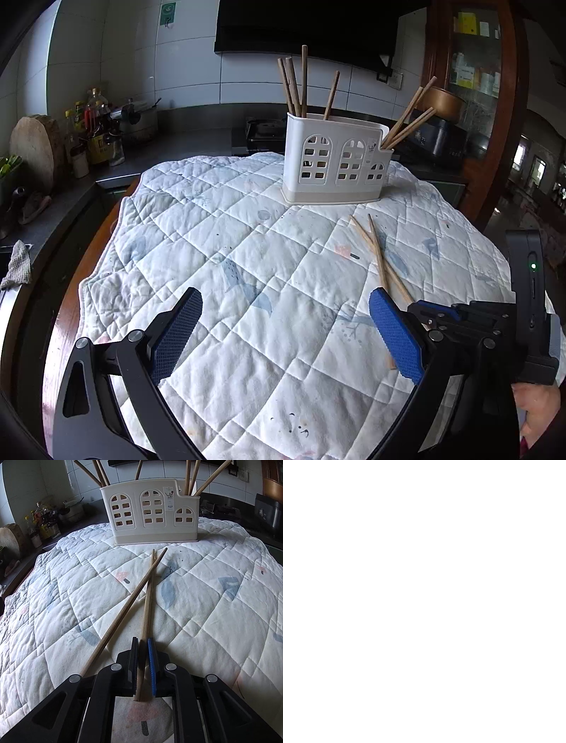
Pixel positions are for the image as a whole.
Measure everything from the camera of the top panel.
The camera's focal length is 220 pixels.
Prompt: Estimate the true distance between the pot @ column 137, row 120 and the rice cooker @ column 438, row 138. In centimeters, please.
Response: ~129cm

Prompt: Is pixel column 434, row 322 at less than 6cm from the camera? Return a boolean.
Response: false

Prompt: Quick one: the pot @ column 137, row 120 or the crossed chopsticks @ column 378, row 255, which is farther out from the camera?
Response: the pot

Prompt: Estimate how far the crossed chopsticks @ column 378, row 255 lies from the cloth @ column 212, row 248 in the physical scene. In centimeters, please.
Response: ~22cm

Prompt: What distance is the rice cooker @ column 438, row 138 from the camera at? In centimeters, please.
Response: ~76cm

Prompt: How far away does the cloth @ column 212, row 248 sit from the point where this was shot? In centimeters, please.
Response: ~26cm

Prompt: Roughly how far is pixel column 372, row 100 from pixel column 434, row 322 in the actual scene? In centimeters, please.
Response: ~125cm

